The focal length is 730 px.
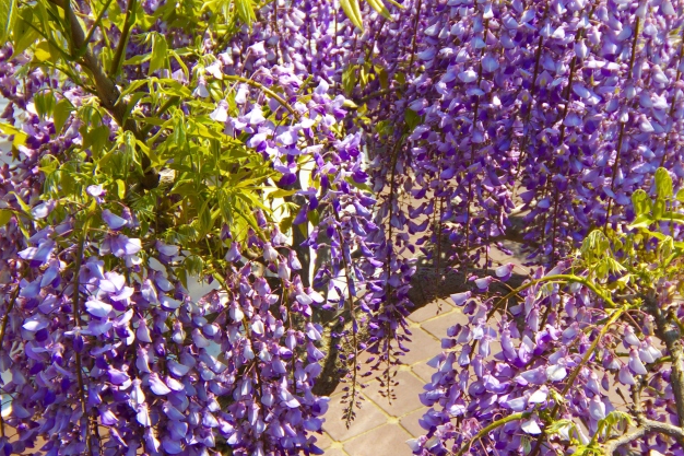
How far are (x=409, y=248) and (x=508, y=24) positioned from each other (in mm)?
853

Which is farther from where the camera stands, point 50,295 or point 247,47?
point 247,47

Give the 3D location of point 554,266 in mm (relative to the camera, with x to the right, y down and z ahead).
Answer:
(599, 108, 2042)

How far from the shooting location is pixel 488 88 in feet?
6.66

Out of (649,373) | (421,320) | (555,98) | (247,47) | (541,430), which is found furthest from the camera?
(421,320)

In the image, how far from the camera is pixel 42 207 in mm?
1498

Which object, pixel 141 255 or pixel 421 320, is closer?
pixel 141 255

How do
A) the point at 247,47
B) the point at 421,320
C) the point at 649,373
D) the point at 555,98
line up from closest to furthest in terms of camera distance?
the point at 649,373 → the point at 555,98 → the point at 247,47 → the point at 421,320

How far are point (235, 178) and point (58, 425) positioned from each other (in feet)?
2.15

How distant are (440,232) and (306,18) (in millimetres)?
983

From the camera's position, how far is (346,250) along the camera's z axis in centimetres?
202

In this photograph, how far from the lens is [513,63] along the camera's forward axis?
2.05 meters

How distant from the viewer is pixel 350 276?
2.09 m

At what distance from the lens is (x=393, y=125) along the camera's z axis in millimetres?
2424

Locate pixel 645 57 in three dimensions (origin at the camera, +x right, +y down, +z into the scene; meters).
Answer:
(0.84, -0.47, 2.00)

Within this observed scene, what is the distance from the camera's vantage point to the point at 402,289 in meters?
2.55

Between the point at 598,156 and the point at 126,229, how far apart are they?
1.32 meters

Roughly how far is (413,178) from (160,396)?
1.30 metres

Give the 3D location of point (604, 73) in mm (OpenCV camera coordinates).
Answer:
(726, -425, 1999)

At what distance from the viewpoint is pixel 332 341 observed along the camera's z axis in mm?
2491

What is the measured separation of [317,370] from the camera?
1.83 meters

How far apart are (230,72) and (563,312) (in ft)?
3.98

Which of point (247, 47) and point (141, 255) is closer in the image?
point (141, 255)
